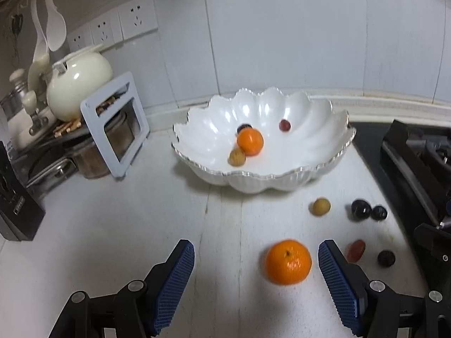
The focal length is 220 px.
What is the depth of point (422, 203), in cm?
24.9
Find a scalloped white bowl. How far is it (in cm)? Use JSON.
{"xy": [294, 172], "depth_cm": 22.7}
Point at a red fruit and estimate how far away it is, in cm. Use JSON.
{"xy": [356, 250], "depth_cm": 21.3}
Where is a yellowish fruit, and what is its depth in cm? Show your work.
Position in the image: (321, 207)
Edges: (312, 214), (328, 200)
Apparent size = sqrt((328 - 312)^2 + (214 - 200)^2) = 21 px
Real size: about 2.7 cm
Distance = focal length * real size / apparent size = 220 * 2.7 / 21 = 28.3 cm
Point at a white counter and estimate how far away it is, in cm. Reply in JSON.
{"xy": [82, 229], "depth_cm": 27.6}
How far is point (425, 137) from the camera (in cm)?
31.1
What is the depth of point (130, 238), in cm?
26.3
